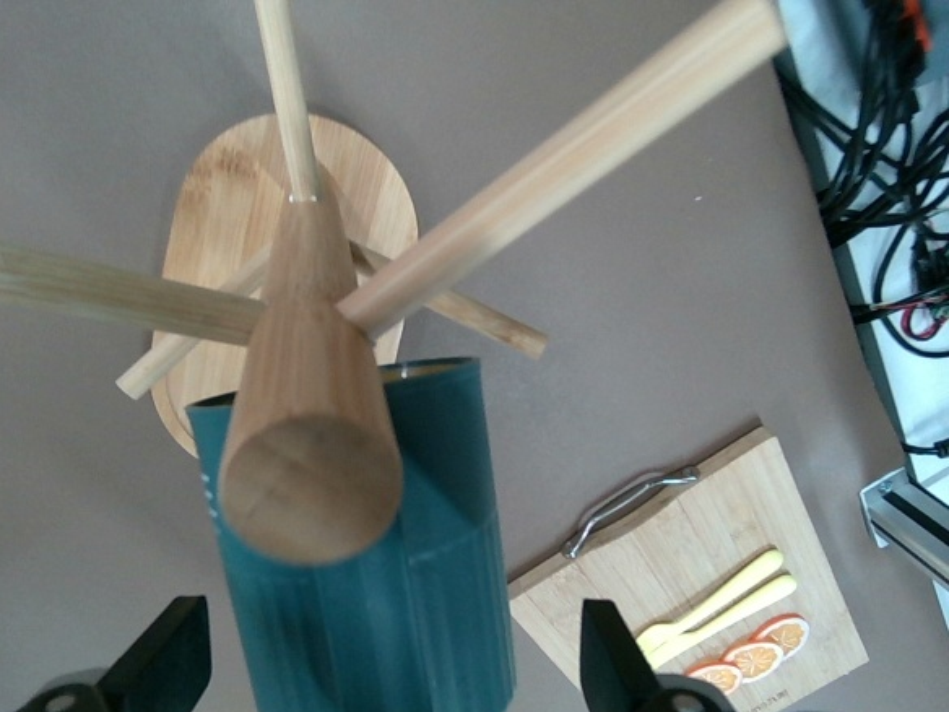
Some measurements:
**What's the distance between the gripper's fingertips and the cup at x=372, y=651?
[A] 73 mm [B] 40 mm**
[B] 40 mm

